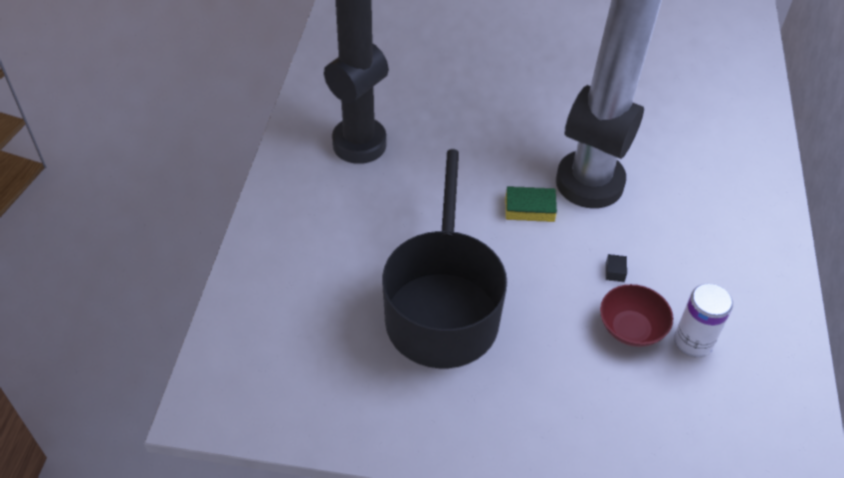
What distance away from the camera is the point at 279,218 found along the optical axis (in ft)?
5.496

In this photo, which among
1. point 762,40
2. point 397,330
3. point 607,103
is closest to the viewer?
point 397,330

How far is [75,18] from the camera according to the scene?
3397mm

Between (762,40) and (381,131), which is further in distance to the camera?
(762,40)

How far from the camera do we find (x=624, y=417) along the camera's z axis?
56.12 inches

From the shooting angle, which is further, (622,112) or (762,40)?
(762,40)

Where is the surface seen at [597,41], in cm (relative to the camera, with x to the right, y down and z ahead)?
(39.2, -44.1, 202.6)

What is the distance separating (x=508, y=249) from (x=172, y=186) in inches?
61.21

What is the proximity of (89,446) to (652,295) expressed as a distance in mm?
1505

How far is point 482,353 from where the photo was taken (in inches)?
58.43

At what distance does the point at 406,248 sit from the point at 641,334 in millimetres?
419

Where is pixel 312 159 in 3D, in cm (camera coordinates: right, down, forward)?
(-21.5, -15.5, 177.3)

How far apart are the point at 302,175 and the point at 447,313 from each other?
16.60 inches

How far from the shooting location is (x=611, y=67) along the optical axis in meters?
1.496

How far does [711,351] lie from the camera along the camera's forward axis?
1.497 meters

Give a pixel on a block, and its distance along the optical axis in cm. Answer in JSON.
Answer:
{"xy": [616, 268], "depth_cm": 158.6}

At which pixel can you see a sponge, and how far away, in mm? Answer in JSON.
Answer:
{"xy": [530, 204], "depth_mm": 1668}

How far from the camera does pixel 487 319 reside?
140.4cm

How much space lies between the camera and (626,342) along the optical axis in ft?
4.822
